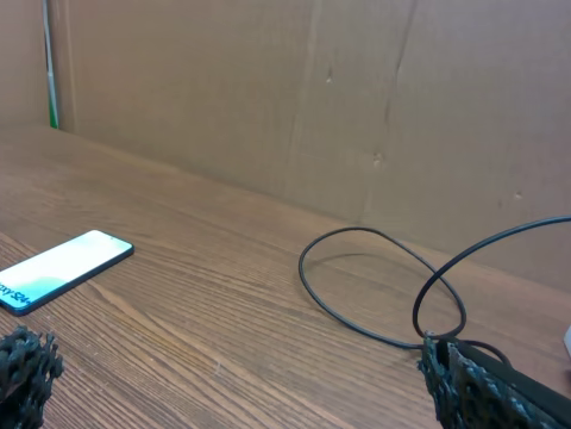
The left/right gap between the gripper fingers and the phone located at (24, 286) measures 229 mm left.
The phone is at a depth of 394 mm.
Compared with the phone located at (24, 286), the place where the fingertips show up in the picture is lower.
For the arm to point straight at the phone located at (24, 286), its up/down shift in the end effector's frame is 161 mm down.
